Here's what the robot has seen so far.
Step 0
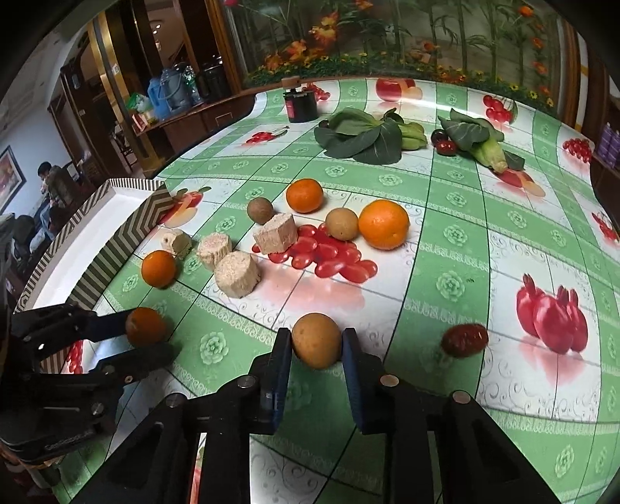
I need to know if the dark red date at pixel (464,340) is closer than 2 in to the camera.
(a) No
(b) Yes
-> a
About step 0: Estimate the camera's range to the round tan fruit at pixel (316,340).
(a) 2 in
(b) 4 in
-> b
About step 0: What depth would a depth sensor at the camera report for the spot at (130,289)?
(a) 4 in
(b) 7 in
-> b
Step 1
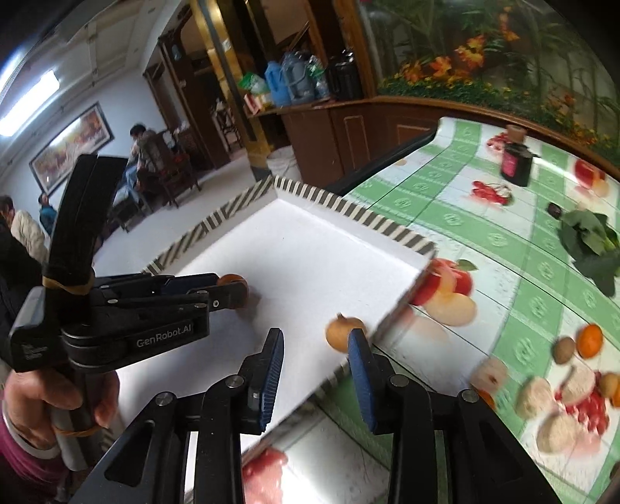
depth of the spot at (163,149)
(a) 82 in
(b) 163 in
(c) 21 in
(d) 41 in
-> a
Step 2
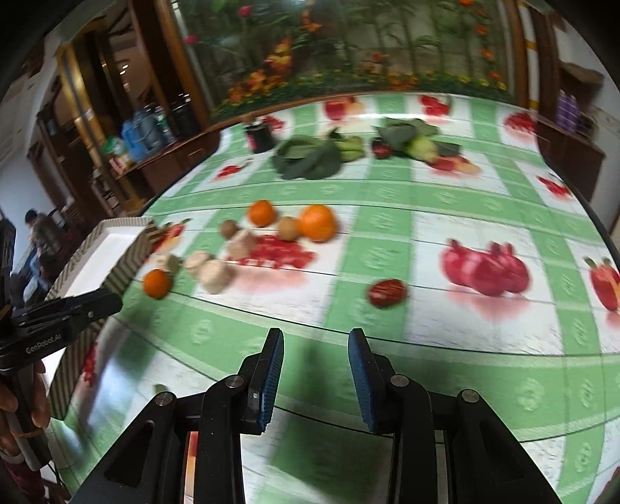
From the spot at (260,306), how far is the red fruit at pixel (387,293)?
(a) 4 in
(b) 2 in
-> a
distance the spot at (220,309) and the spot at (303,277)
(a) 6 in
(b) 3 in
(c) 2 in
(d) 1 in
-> b
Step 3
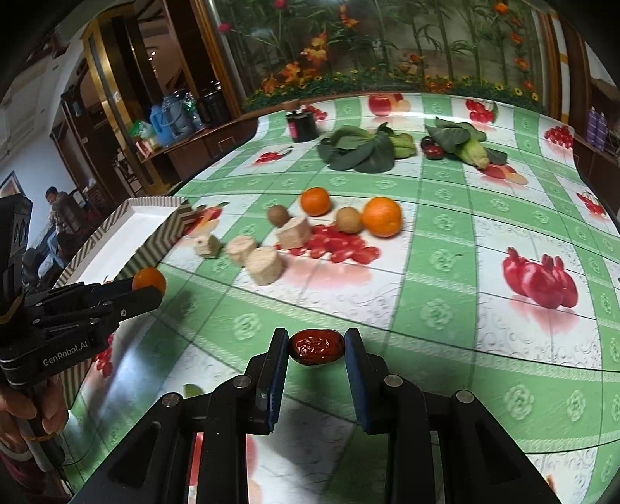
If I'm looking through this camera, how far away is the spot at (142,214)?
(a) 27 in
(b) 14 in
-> b
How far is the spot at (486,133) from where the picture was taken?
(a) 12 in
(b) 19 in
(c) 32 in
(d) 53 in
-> a
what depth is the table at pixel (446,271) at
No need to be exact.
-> 6 in
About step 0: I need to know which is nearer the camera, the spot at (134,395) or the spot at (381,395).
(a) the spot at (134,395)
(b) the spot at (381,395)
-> b
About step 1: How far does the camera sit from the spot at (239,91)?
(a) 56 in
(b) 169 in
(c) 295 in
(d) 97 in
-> a
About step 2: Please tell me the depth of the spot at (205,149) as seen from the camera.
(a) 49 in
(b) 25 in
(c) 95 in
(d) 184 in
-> a
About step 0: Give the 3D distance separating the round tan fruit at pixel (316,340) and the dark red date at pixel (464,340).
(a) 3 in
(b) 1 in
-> a
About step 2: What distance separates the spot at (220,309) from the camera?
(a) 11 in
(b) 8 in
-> b
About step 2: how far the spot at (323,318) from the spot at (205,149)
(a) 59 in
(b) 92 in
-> a
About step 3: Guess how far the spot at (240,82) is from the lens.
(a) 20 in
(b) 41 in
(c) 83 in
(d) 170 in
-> b
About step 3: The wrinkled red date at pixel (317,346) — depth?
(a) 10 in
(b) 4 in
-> b
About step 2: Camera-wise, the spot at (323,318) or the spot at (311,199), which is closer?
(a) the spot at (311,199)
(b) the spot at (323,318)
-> b
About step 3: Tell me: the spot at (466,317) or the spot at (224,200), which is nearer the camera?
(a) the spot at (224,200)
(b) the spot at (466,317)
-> b
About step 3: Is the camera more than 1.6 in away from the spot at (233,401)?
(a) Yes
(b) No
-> a
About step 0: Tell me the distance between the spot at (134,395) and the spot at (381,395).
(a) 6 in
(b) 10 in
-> a
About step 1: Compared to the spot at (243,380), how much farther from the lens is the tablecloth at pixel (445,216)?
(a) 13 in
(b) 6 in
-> b
